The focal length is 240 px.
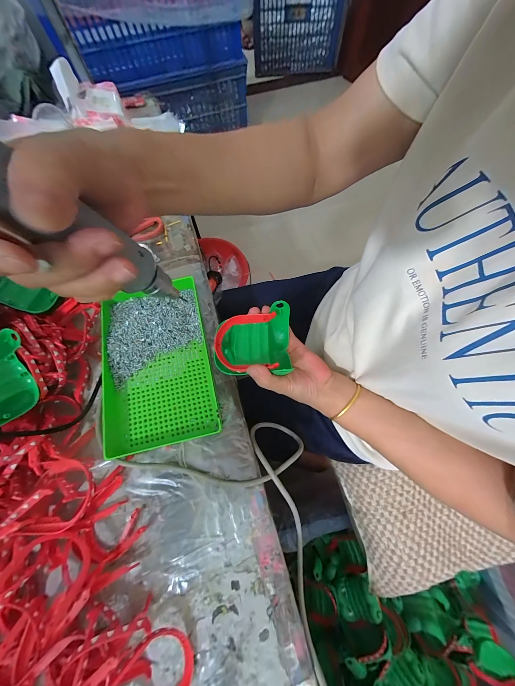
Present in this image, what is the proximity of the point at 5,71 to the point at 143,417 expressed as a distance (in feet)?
8.418

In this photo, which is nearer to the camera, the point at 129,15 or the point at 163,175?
the point at 163,175

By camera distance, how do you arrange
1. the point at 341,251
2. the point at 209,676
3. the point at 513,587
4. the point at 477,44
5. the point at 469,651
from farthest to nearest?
1. the point at 341,251
2. the point at 513,587
3. the point at 469,651
4. the point at 209,676
5. the point at 477,44

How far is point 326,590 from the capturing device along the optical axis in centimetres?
57.5

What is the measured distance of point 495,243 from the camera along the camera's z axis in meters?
0.164

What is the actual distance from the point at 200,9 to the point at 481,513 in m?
2.113

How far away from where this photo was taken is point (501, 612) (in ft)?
2.242

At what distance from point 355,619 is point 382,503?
0.335m

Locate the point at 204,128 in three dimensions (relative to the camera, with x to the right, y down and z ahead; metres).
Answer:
(-0.360, -1.467, 1.659)

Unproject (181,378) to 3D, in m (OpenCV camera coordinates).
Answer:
(-0.114, 0.052, 0.363)

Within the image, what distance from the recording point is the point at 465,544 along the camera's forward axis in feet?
1.442

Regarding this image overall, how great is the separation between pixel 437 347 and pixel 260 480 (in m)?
0.265

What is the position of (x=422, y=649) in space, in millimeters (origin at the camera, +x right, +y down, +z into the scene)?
(396, 733, 581)

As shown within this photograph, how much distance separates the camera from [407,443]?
11.05 inches

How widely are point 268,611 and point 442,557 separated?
1.140ft

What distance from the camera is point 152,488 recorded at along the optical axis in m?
0.322

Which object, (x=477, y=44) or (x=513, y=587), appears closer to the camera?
(x=477, y=44)

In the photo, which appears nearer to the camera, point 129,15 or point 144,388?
point 144,388

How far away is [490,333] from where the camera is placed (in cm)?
16.0

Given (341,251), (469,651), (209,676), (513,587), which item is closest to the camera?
(209,676)

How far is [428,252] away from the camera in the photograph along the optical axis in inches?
7.62

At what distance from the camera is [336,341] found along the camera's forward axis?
0.352 meters

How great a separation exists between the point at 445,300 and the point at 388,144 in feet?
0.530
